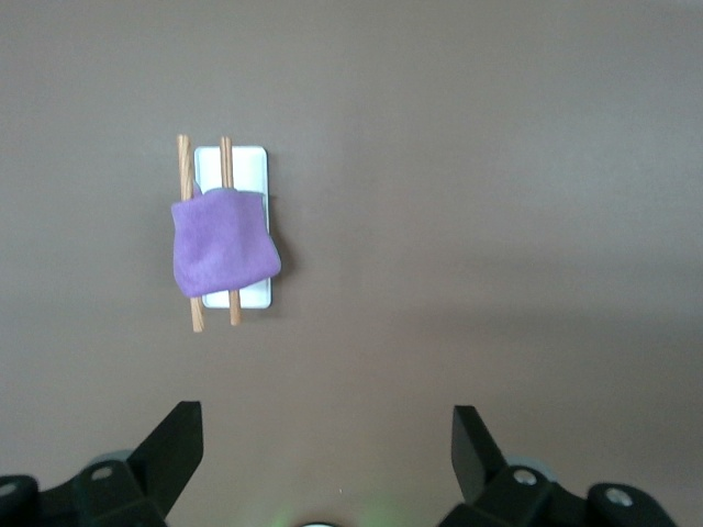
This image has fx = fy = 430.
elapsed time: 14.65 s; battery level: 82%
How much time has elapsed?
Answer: The elapsed time is 14.65 s.
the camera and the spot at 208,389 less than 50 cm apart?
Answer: No
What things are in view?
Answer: A purple cloth, two sticks, a white rounded rectangular object and two black gripper fingers are in view on a plain greyish-brown surface.
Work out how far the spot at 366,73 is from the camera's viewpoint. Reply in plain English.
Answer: Somewhere near 60.3 cm.
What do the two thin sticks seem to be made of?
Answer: Light wood
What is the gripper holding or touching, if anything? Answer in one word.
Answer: Nothing
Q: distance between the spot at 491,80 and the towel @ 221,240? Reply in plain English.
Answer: Just about 43.2 cm.
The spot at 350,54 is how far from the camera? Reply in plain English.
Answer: About 59.9 cm from the camera.
